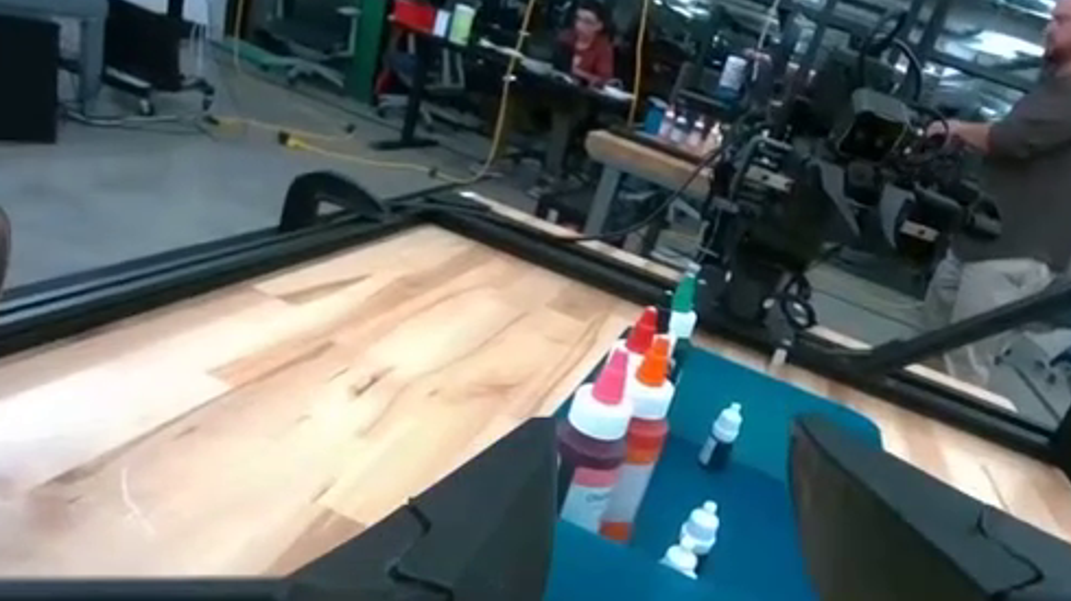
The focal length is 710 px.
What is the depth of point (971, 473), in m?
0.64
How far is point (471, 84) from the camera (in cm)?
472.5
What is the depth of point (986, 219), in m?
0.59
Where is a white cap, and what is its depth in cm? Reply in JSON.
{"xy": [597, 418], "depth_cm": 31.3}
